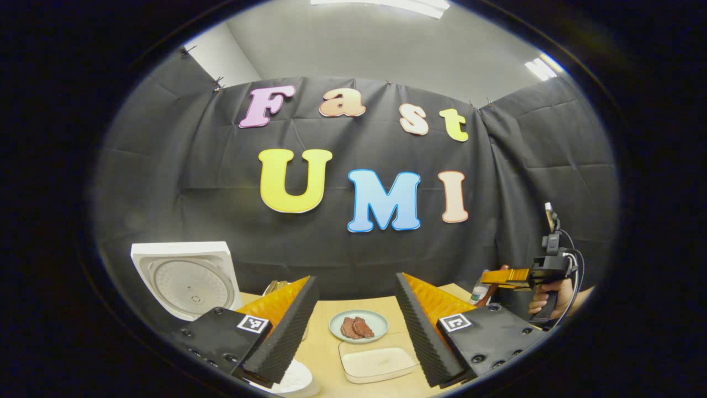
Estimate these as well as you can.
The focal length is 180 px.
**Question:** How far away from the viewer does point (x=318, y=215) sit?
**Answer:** Approx. 787 mm.

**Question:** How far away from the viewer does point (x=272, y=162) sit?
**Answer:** Approx. 768 mm.

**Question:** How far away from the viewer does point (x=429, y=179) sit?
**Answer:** Approx. 860 mm.

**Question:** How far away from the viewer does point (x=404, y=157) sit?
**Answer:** Approx. 857 mm.

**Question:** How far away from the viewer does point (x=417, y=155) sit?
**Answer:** Approx. 866 mm.

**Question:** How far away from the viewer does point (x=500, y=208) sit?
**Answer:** Approx. 850 mm.

